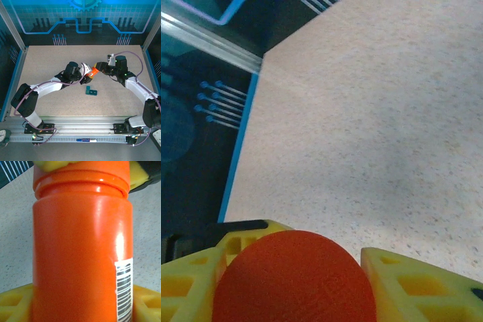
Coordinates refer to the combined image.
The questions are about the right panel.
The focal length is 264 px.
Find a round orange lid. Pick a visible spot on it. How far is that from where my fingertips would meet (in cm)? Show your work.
Where the fingertips would meet: at (295, 261), depth ≈ 9.3 cm
Round orange lid: at (294, 269), depth ≈ 7.7 cm
Ahead = object depth - fingertip depth = 7.7 - 9.3 = -1.6 cm
Right of the fingertips ≈ -0.1 cm
Down from the fingertips ≈ -0.4 cm
Straight-line distance = √(ahead² + right² + down²) = √((-1.6)² + (-0.1)² + (-0.4)²) = 1.7 cm
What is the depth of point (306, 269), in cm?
7.7
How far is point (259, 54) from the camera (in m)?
0.803
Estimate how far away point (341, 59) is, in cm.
46.5
